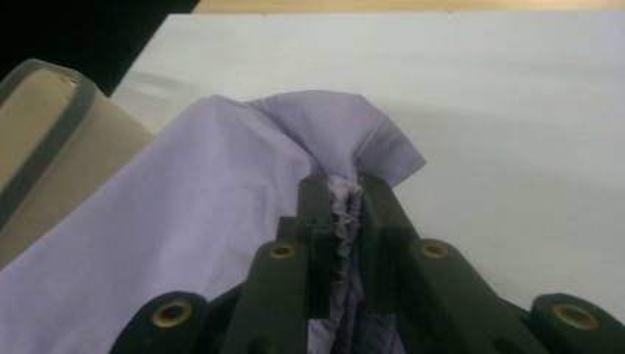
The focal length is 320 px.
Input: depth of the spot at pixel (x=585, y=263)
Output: 14.5cm.
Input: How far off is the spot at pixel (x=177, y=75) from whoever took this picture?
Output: 37.8cm.
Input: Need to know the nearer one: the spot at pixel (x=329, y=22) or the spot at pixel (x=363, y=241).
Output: The spot at pixel (x=363, y=241).
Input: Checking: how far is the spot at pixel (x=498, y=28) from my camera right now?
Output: 21.8cm.
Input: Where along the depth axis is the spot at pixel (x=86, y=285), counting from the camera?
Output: 15.8cm.
